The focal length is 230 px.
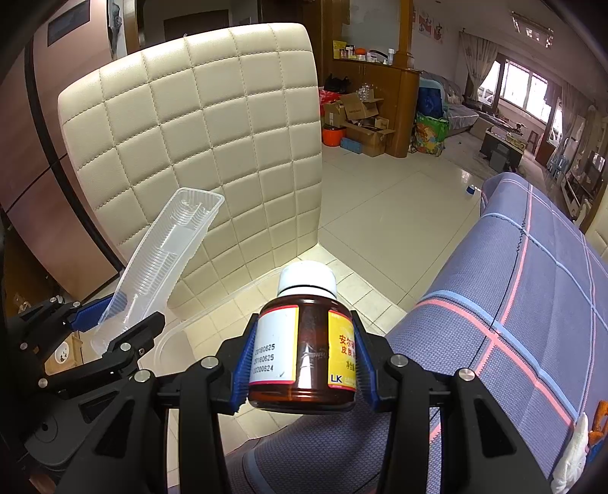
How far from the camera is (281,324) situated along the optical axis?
8.5 cm

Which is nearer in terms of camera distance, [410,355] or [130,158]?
[410,355]

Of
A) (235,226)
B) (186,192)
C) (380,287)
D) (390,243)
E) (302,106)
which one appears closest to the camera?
(186,192)

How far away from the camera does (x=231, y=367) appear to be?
0.073 metres

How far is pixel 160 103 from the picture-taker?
0.680 ft

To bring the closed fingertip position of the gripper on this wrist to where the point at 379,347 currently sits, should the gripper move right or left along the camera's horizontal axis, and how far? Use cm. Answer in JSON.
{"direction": "right", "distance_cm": 2.8}

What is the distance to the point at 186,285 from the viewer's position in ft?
1.302

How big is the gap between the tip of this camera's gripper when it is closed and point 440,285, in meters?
0.117

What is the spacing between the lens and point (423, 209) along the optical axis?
1.451 meters

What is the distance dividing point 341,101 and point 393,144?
62.7cm

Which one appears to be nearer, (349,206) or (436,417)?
(436,417)

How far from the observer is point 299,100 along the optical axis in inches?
12.34

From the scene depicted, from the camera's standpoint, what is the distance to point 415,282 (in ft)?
3.544

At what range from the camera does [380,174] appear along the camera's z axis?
5.696ft

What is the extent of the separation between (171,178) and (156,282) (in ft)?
0.585

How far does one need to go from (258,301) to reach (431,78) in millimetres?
4522

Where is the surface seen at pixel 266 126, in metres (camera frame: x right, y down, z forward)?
(-0.058, -0.203, 0.318)

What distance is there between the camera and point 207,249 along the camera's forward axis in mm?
388

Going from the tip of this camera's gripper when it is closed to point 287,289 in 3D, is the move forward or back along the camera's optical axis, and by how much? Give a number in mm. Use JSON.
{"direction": "back", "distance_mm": 24}

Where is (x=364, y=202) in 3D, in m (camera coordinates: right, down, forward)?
(0.406, -0.372, 1.493)

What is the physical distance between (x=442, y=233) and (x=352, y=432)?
1496 mm

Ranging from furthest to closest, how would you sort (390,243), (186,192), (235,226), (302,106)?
(390,243) > (235,226) > (302,106) > (186,192)

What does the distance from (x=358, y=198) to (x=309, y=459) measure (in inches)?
61.38

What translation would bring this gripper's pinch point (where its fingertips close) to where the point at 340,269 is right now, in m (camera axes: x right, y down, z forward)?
(0.086, -0.008, 0.426)

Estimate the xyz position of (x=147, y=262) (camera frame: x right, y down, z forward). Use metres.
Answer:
(-0.139, 0.003, 0.174)

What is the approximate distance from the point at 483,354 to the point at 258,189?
382 millimetres

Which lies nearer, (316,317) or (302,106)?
(316,317)
